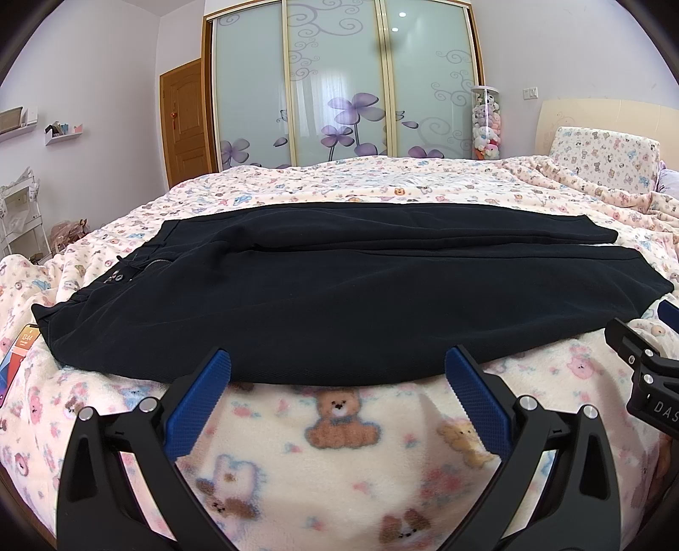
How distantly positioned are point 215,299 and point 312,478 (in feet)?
0.558

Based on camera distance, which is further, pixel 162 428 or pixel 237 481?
pixel 237 481

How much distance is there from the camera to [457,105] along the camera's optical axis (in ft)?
5.734

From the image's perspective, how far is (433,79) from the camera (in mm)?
1654

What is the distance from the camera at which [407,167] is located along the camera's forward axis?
102.4 centimetres

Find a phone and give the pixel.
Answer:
(17, 360)

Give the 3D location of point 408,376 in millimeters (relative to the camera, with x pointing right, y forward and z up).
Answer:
(36, 127, -52)

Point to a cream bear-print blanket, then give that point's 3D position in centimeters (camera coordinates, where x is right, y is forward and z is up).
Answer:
[340,445], at (0.0, 10.0, -7.6)

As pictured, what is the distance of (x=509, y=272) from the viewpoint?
0.228 metres

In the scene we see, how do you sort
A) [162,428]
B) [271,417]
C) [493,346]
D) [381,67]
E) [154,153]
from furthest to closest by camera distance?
[154,153]
[381,67]
[493,346]
[271,417]
[162,428]

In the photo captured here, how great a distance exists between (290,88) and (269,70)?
0.918 feet

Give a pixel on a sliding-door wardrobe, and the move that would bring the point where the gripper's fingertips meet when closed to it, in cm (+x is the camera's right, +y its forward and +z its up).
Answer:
[340, 85], offset (0.7, 161.9, 164.2)

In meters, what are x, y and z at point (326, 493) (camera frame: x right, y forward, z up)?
(-0.005, 0.078, -0.087)

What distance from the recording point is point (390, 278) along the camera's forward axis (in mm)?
222

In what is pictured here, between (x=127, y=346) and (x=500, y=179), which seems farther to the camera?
(x=500, y=179)

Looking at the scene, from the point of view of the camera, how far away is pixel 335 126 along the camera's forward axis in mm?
1932

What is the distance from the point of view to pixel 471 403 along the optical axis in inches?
3.17

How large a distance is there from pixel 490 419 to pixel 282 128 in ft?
7.776

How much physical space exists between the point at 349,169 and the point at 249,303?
984 millimetres

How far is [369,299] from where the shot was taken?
20.3 cm
